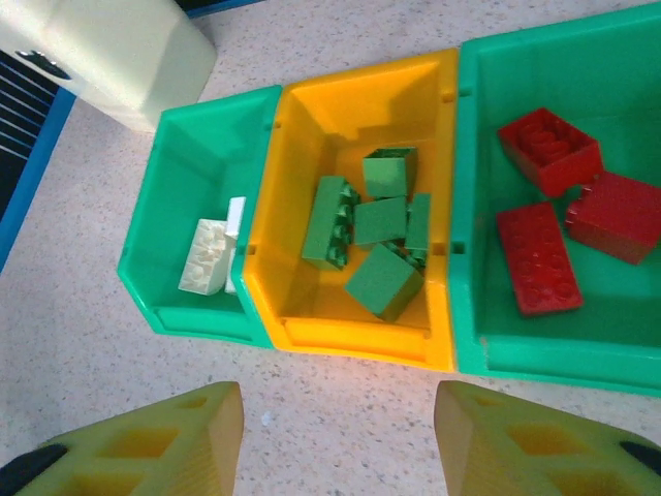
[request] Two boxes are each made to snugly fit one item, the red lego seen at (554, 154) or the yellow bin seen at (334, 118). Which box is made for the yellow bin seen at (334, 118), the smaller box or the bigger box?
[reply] the bigger box
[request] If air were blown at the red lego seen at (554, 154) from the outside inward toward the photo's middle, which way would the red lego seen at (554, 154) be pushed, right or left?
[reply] left
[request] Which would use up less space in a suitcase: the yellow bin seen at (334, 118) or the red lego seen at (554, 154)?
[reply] the red lego
